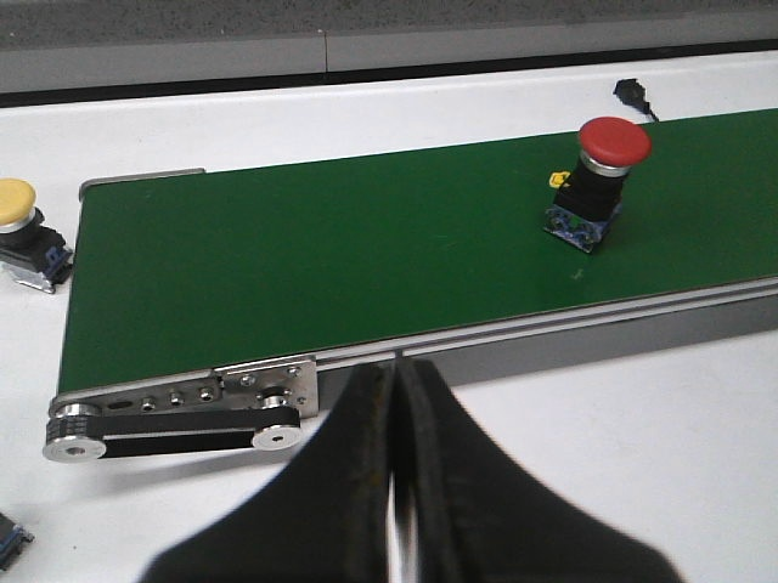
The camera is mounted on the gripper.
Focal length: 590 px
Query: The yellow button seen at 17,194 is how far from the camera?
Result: 375 mm
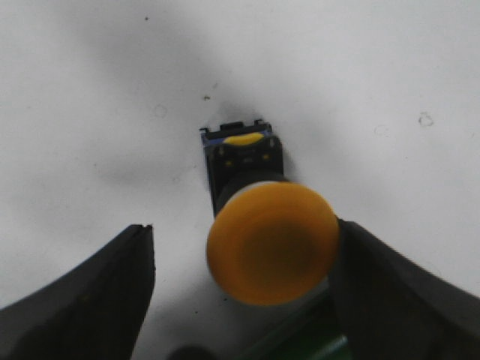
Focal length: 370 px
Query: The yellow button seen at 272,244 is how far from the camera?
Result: 100 mm
